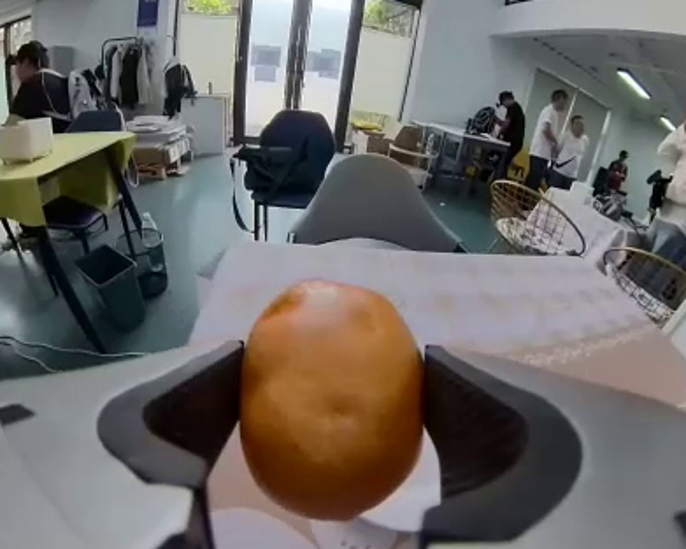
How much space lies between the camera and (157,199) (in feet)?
6.420

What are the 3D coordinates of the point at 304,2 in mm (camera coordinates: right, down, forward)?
(-526, -3600, 2372)

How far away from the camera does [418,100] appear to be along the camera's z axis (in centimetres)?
332.0

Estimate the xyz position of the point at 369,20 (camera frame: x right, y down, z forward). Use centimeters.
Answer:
(40.1, -357.4, 267.8)

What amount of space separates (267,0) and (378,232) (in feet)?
12.802

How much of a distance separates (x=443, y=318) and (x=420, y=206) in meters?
0.574

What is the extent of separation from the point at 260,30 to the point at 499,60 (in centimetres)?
378.1

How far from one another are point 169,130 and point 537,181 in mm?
4408

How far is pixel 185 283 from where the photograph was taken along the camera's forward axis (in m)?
1.331

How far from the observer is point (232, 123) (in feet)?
10.668

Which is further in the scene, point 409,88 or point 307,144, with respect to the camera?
point 409,88

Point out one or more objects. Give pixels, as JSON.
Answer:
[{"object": "small white plate", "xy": [430, 474]}]

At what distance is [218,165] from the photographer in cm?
277.0

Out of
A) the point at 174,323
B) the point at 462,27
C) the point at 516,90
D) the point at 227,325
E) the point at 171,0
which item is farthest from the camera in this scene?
the point at 516,90

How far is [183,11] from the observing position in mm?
2098

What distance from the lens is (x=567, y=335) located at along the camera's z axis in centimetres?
29.2

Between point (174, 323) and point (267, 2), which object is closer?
point (174, 323)

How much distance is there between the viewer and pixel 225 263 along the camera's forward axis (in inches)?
12.35
